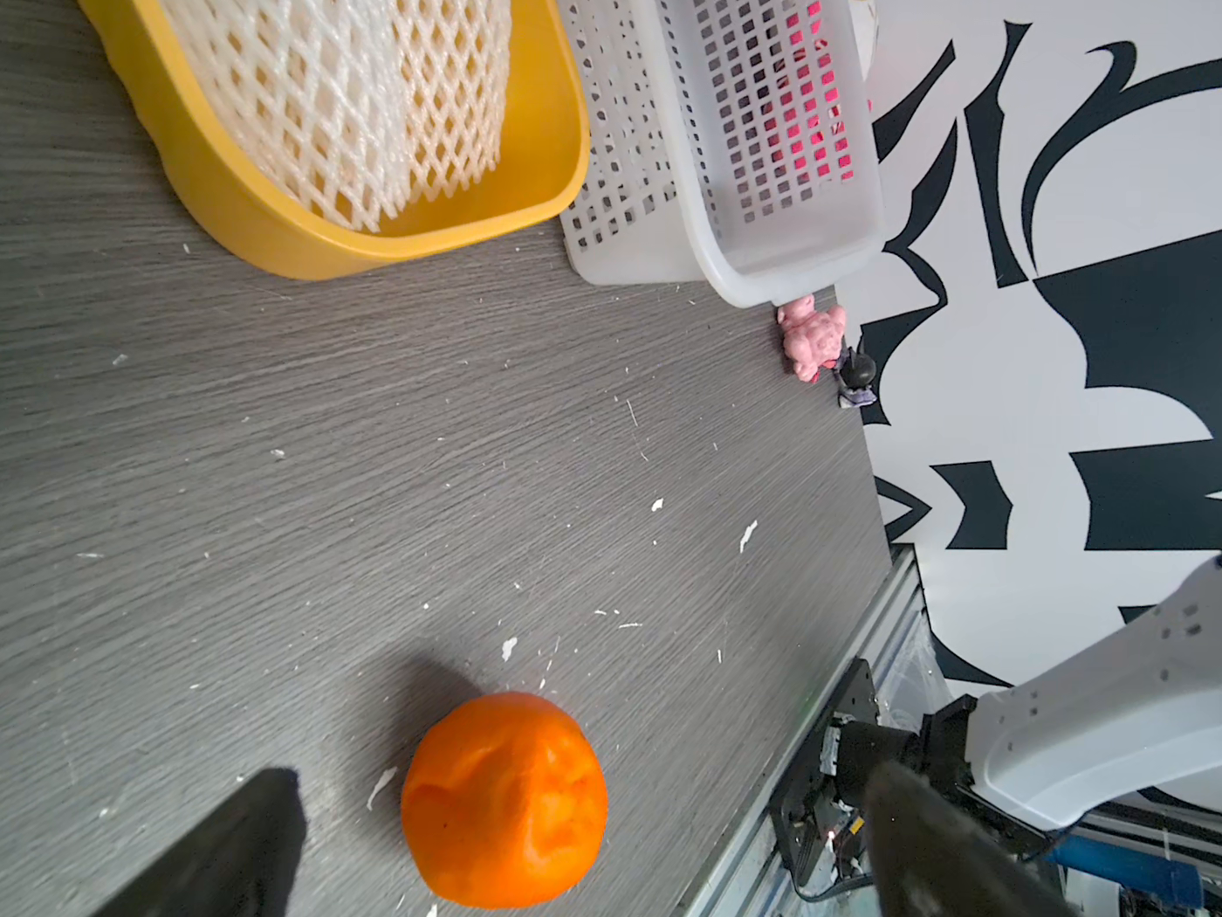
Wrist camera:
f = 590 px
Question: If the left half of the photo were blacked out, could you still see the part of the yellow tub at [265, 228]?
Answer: no

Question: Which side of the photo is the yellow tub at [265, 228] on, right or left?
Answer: left

